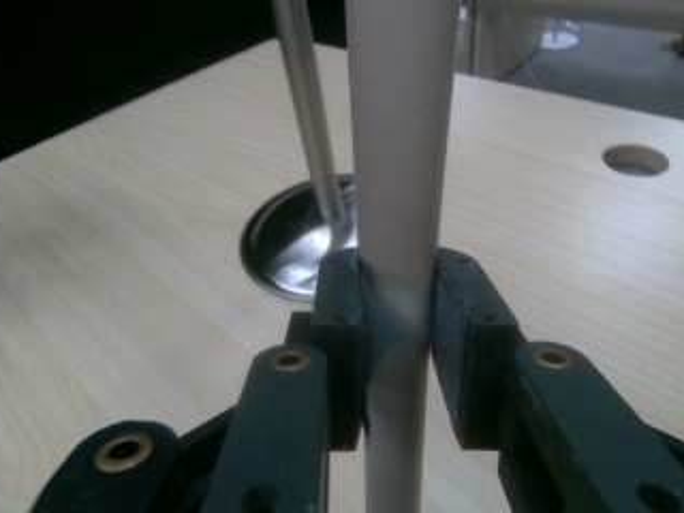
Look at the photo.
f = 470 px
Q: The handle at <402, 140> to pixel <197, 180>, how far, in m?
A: 0.392 meters
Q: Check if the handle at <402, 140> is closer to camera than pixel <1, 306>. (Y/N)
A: Y
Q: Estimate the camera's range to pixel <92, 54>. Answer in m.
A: 0.647 meters
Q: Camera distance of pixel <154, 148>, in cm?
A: 49.3 centimeters
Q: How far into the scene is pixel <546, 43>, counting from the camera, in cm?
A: 197.5 centimeters
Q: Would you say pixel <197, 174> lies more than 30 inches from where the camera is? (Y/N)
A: N
